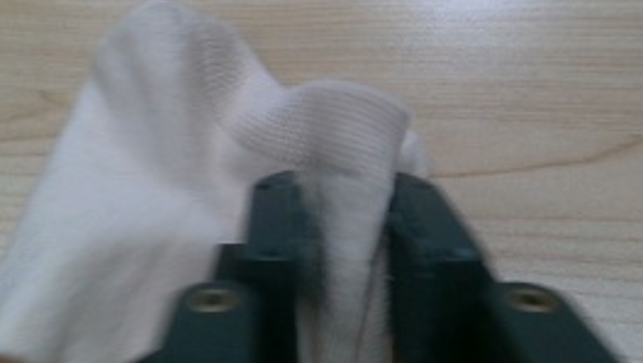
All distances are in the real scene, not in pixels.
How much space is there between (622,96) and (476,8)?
0.044 metres

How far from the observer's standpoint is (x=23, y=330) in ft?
0.289

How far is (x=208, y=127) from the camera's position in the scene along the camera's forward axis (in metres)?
0.116

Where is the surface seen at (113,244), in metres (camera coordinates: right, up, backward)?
(-0.038, -0.012, -0.095)

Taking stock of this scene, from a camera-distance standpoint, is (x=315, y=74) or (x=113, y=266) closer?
(x=113, y=266)

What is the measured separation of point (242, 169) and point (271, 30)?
5.6cm

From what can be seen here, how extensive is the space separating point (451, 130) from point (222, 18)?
7.3 cm

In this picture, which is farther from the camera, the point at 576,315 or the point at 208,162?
the point at 208,162

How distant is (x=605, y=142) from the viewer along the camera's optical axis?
0.125m

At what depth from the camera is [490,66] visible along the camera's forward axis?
0.137m

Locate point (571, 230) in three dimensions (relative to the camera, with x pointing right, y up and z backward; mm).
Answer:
(53, -10, -115)

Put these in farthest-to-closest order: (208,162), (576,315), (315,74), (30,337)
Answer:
(315,74), (208,162), (30,337), (576,315)

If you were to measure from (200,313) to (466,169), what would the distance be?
0.078m

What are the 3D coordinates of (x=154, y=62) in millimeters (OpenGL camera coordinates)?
(-38, 27, -119)

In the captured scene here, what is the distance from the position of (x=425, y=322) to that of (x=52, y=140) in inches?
4.22

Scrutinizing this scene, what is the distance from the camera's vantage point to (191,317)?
65 millimetres

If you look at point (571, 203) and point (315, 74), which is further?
point (315, 74)

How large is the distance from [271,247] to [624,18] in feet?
0.399

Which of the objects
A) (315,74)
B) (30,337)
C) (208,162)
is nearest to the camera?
(30,337)

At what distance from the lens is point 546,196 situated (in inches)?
4.68

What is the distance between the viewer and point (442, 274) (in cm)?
7.3

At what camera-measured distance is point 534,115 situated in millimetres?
129

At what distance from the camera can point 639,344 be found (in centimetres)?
10.3
